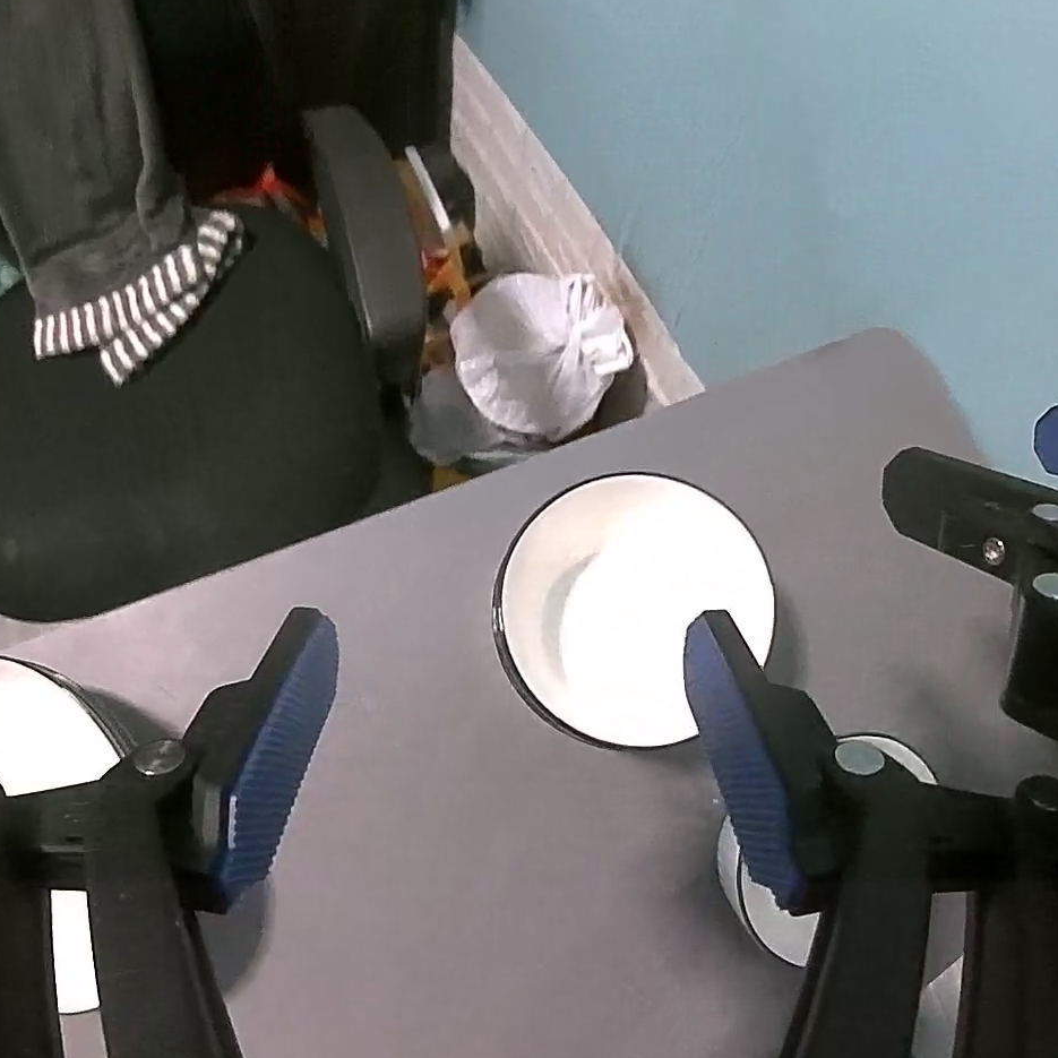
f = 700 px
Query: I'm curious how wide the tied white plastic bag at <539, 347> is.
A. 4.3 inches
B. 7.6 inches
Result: B
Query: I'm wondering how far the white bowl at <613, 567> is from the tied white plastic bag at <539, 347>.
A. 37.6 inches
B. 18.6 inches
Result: B
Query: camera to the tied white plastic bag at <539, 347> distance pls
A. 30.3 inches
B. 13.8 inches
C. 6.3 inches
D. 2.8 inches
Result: A
